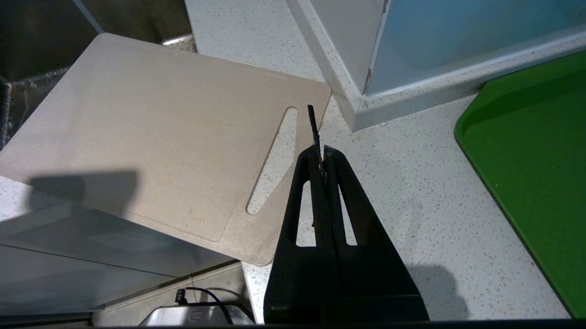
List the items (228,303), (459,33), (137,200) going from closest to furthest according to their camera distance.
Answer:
(459,33) → (137,200) → (228,303)

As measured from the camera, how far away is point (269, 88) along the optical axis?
392 millimetres

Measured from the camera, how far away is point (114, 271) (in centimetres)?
72.9

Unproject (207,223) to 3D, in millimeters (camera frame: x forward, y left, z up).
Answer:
(322, 94, -64)

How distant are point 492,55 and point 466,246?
0.736 ft

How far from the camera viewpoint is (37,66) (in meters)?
0.698

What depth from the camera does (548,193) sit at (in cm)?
32.2

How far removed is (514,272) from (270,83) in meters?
0.352

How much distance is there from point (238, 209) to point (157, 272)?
69.4 centimetres

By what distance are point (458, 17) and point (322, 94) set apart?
0.564 ft

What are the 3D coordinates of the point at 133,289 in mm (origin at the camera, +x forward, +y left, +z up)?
(978, 534, -419)

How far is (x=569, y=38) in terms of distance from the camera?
0.363 m

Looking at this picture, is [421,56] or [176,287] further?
[176,287]

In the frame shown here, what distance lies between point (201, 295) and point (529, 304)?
0.954 m

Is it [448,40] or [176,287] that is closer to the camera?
[448,40]

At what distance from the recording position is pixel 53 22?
2.070 feet

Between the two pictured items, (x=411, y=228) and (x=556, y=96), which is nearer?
(x=411, y=228)

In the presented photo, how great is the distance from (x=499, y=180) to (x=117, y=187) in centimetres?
44.1

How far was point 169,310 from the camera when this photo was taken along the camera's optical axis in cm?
86.6

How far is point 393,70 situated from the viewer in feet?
1.003

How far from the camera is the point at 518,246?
30.7 cm

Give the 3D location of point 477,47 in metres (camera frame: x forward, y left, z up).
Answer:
(0.317, -0.201, 0.129)

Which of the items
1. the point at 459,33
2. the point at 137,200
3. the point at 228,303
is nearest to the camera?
the point at 459,33
